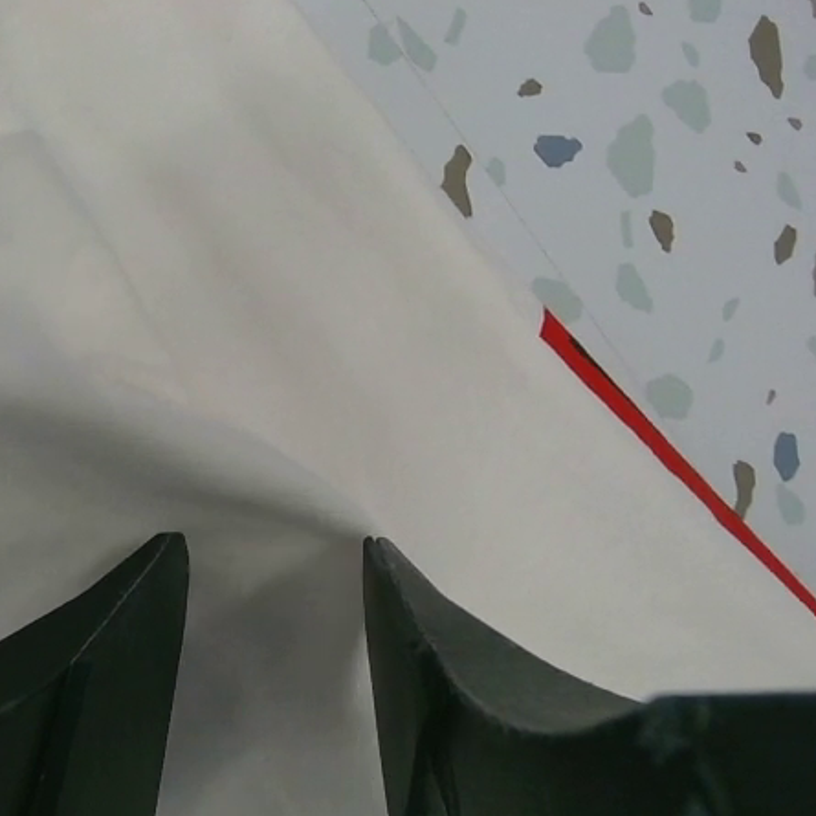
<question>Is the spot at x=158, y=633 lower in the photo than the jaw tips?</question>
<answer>yes</answer>
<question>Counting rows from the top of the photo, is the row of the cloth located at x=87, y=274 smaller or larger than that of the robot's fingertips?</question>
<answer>smaller</answer>
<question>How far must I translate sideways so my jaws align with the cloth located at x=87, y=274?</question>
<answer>left 3.9 cm</answer>
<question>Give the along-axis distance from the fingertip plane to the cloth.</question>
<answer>about 4.5 cm</answer>
